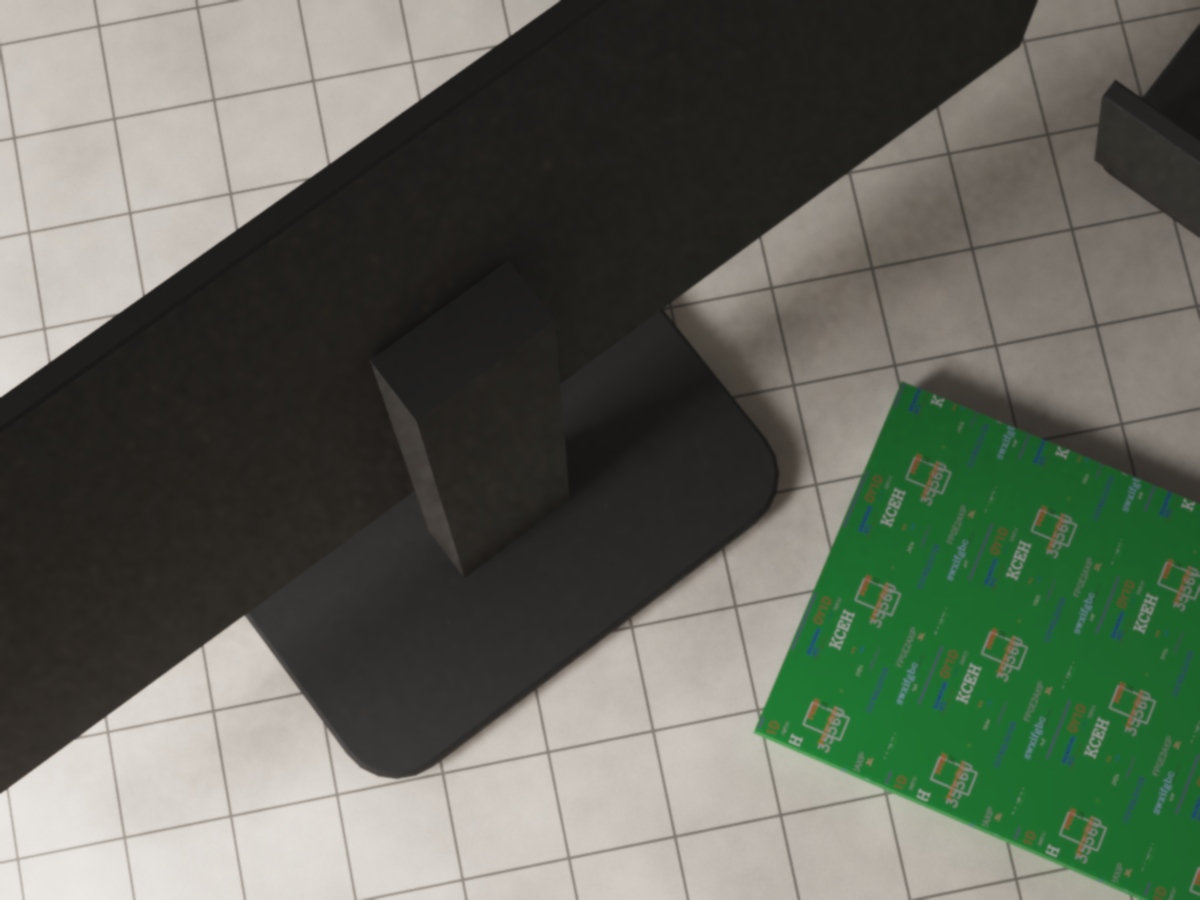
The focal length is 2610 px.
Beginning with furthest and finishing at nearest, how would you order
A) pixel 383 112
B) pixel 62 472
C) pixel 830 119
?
pixel 383 112
pixel 830 119
pixel 62 472

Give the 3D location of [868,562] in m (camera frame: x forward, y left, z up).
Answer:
(1.089, -0.112, -0.047)

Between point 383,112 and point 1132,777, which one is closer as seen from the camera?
point 1132,777

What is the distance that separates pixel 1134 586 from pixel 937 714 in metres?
0.099

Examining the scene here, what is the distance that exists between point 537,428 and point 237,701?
0.222 meters

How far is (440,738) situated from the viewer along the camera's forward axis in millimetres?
1075

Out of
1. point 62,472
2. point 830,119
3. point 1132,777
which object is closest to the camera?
point 62,472

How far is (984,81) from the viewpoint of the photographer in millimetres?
1151

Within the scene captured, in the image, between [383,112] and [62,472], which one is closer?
[62,472]

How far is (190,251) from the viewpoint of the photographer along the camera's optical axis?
44.67 inches

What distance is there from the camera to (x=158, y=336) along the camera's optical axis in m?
0.693

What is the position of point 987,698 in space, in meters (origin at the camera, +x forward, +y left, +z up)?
(1.075, -0.160, -0.102)

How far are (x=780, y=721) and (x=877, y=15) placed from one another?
12.59 inches

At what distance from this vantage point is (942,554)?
1.090m

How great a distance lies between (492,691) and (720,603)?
0.103 metres

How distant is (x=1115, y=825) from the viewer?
1.063m

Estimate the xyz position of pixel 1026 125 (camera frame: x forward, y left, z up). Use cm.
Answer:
(114.6, -18.7, 14.2)

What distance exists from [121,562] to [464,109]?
226mm

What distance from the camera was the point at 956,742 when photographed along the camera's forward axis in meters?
1.071

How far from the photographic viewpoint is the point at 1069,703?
3.526ft

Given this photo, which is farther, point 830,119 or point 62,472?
point 830,119

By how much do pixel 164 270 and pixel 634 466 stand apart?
22.3cm

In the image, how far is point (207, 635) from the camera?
3.286 feet
